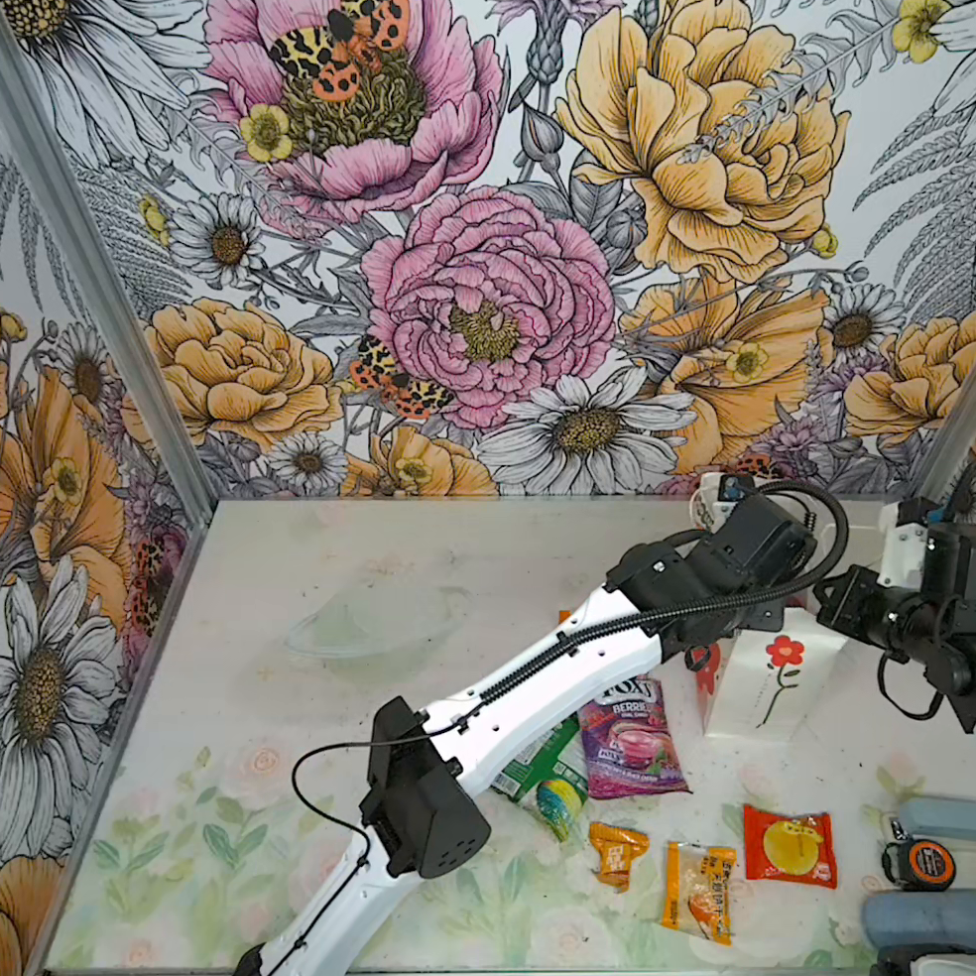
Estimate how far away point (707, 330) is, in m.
1.038
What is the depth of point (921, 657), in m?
0.648
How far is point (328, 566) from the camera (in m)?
1.150
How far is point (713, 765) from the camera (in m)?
0.948
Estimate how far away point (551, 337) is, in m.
1.039
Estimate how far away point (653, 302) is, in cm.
100.5
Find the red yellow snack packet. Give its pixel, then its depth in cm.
(800, 850), 86.1 cm
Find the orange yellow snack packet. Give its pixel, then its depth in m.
(696, 880), 0.836 m
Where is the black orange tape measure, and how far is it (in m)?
(916, 866), 0.834 m
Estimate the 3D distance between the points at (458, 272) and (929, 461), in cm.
79.9
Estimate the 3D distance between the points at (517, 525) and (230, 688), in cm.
49.3
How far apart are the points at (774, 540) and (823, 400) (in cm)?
63.4
